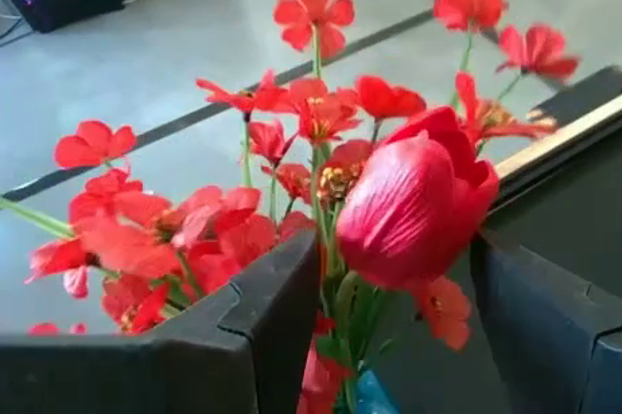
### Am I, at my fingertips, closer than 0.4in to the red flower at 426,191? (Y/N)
N

